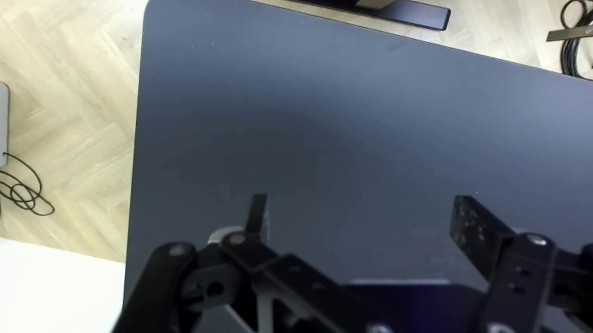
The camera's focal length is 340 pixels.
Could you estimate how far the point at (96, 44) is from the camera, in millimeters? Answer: Around 1228 millimeters
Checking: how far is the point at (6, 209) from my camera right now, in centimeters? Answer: Around 142.4 centimeters
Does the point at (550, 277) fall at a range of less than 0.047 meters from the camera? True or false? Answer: False
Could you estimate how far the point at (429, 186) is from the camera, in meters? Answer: Around 0.579 meters
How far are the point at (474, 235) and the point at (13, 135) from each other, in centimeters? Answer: Around 168.5 centimeters
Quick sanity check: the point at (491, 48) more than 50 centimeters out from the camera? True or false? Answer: True
